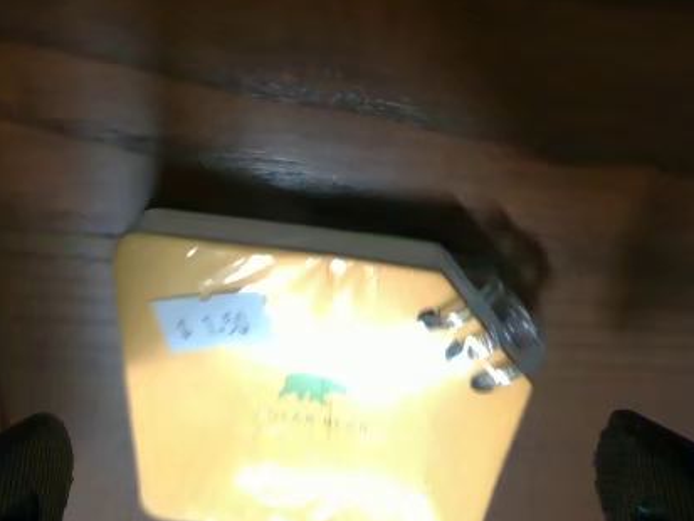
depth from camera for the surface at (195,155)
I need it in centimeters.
10.0 cm
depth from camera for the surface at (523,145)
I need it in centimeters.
9.6 cm
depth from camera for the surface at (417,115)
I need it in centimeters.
9.4 cm
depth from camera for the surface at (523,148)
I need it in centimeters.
9.6 cm
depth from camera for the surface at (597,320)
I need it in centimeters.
11.2 cm
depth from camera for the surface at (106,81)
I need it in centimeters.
9.4 cm
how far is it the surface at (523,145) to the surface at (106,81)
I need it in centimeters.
7.4 cm
